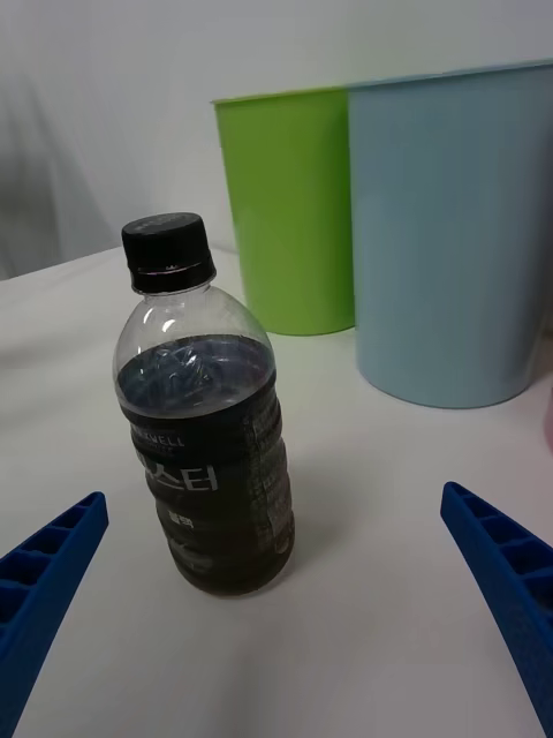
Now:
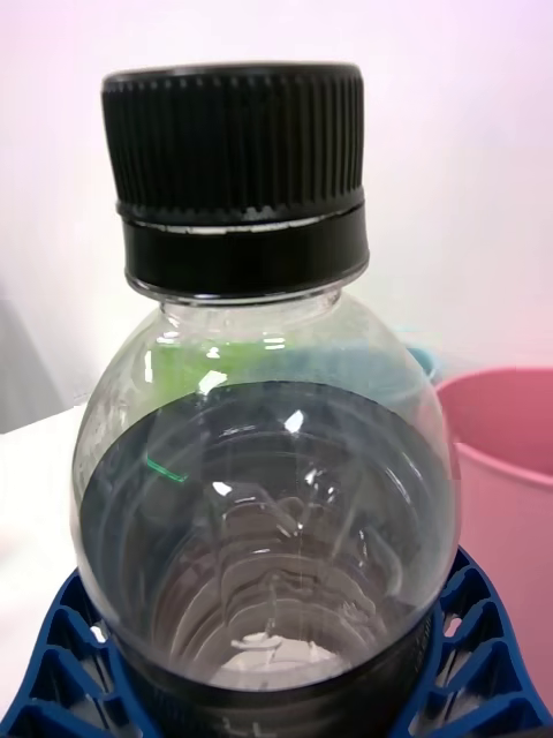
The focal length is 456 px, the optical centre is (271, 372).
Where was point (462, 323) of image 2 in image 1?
out of view
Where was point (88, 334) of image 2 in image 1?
[145, 160]
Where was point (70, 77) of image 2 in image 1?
out of view
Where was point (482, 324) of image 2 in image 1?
out of view
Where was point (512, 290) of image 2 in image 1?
out of view
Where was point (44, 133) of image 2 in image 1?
out of view
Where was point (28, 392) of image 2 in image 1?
[87, 245]
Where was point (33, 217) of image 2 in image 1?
[80, 16]
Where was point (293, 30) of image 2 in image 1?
out of view
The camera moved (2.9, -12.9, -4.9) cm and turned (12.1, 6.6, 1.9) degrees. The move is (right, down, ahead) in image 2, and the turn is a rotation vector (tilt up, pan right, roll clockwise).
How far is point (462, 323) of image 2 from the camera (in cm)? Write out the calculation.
Same point in image 1: out of view, so can't triangulate
Depth ≈ 41.0 cm
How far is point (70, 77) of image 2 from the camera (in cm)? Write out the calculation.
Same point in image 1: out of view, so can't triangulate
Depth ≈ 67.8 cm
